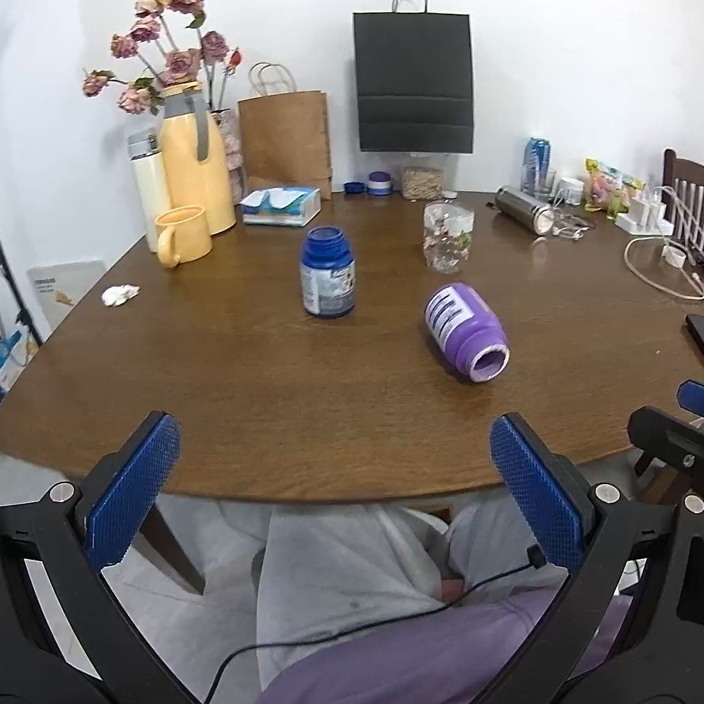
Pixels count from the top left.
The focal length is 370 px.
### To list the white label located at (x=450, y=312) after the tall yellow thermos jug when naming things across the image from one edge to the other, which edge, right or left, do you begin at?
Left.

### Would a block dropped immediately to the image-right of the pale label located at (x=328, y=280) crowd the space between the pale label located at (x=328, y=280) and the tall yellow thermos jug?
No.

### Panning a tight window horizontally from the yellow mug toward the white label located at (x=450, y=312): is that a pan to the right or left?
Right.

### If the robot grabbed the yellow mug when it meant to grab the pale label located at (x=328, y=280), did it err to the left or right?
Left.

### If the camera fired its flash, would the tall yellow thermos jug catch more of that light than the white label located at (x=450, y=312)?
No.

### For the white label located at (x=450, y=312) and the yellow mug to be equally far from the camera by moving only the yellow mug, should the yellow mug go toward the camera or away from the camera?
Toward the camera.

